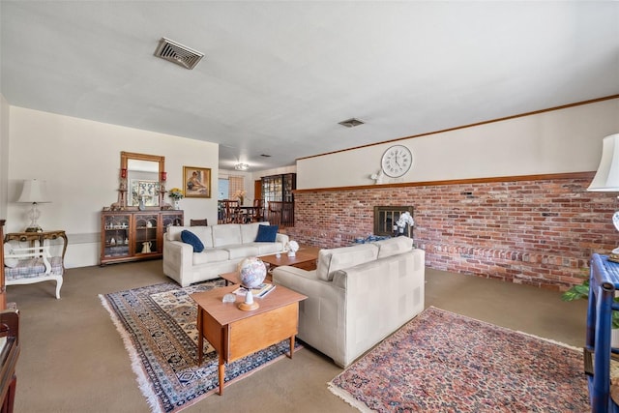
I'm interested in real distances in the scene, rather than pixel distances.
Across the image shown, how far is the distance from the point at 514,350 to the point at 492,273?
2.30m

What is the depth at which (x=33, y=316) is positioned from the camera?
8.23ft

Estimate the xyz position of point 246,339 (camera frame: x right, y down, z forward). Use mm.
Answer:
(-393, 823, 1606)

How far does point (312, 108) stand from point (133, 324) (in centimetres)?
326

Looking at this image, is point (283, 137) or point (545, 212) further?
point (283, 137)

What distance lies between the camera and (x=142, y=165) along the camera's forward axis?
4977 millimetres

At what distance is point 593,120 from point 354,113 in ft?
9.94

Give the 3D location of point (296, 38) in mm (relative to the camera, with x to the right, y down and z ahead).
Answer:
(-107, -1375, 2113)

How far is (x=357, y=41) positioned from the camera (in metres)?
2.14

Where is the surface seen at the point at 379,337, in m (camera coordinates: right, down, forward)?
(0.57, 1.06, 2.10)

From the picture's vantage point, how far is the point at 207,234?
420cm

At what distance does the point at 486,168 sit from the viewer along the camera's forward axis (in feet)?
13.6

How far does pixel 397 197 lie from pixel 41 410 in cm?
514

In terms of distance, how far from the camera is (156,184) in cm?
513

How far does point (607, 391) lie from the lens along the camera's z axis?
1.04 m

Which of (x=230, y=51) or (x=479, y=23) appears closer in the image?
(x=479, y=23)

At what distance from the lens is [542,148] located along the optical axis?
3664 mm

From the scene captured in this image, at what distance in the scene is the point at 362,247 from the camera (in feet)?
7.22

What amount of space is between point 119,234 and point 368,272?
471 cm

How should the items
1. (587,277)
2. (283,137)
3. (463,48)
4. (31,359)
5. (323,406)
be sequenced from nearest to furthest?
(323,406), (31,359), (463,48), (587,277), (283,137)

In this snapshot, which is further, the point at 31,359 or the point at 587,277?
the point at 587,277

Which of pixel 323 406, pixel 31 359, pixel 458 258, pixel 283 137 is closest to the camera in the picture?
pixel 323 406

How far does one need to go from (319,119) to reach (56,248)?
15.5 ft
